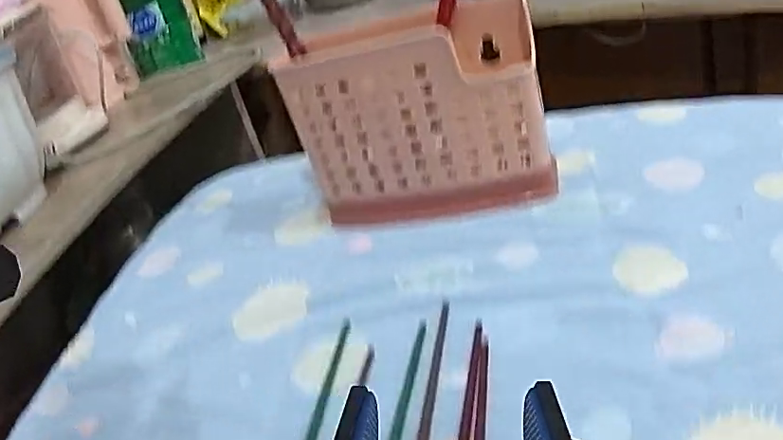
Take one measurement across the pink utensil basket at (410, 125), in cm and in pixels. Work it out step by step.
Actual span ≈ 15.7 cm
Opposite edges: (395, 18), (430, 217)
Apparent span = sqrt((430 - 395)^2 + (217 - 18)^2) = 202 px
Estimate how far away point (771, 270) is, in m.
0.319
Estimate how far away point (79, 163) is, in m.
0.634
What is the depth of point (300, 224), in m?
0.496
